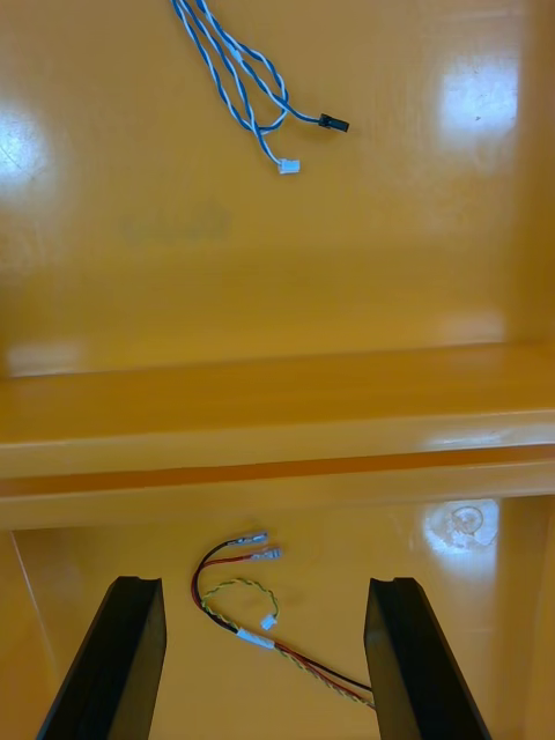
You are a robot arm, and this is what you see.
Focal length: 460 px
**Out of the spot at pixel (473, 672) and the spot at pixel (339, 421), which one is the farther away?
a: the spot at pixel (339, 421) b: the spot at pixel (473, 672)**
b

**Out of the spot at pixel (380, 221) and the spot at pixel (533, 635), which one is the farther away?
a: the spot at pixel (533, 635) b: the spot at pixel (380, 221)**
a

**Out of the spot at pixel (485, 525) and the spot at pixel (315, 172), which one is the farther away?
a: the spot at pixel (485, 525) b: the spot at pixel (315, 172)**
a

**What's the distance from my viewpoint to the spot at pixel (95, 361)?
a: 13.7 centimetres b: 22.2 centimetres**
b

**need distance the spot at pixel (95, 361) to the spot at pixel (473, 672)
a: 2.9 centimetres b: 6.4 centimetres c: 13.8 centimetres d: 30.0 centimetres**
d

